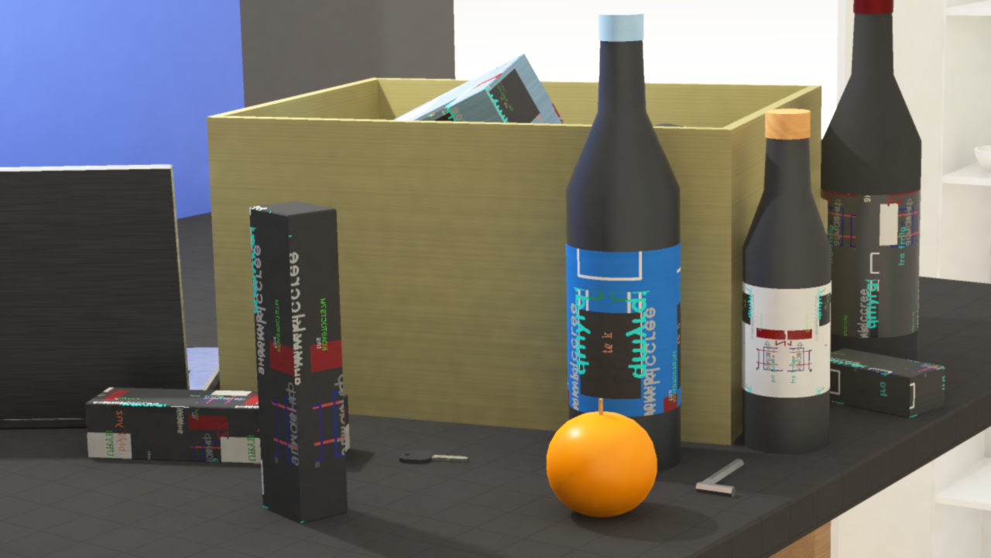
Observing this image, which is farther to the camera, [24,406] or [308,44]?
[308,44]

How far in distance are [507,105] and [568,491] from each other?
0.376 m

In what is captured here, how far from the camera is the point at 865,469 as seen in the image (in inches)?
52.33

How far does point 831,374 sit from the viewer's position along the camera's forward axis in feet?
4.826

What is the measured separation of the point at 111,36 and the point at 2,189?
895 mm

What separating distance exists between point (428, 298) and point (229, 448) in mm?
186

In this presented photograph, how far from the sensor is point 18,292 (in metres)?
1.415

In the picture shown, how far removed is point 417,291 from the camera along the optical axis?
4.702 ft

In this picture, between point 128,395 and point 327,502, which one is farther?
point 128,395

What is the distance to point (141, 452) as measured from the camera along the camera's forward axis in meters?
1.364

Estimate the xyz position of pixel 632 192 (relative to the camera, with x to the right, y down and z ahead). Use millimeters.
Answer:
(89, -56, 1270)

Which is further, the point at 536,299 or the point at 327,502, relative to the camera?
the point at 536,299

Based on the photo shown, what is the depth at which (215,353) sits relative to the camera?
5.329 ft

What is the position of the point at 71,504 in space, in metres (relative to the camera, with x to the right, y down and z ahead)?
(-0.273, 0.145, 1.269)

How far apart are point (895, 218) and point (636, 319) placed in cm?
30.1

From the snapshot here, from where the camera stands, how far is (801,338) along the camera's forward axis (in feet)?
4.361

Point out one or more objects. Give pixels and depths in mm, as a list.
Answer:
- hex key (718,477): 1281 mm

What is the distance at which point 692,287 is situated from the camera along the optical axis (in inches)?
53.46
